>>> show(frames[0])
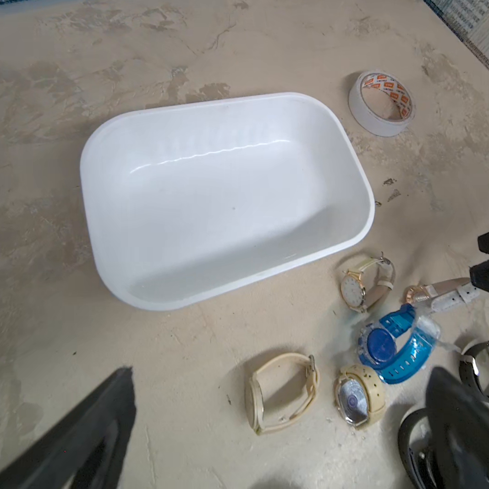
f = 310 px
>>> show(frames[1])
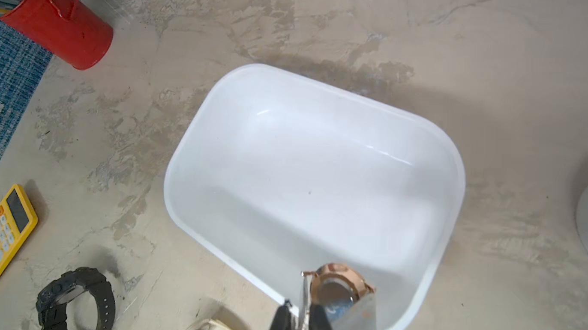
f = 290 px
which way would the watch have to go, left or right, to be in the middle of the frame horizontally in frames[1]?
right
